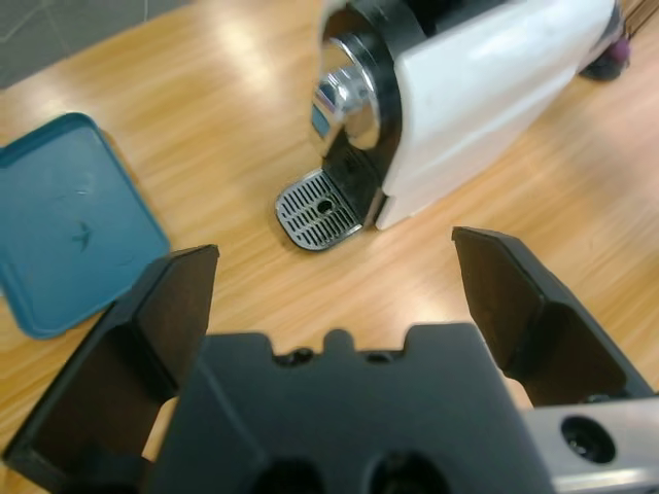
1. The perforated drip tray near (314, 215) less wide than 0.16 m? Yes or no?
yes
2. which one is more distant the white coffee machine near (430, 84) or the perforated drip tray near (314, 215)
perforated drip tray
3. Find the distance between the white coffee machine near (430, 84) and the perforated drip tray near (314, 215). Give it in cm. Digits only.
18.9
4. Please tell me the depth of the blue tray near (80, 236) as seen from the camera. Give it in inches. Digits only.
13.1
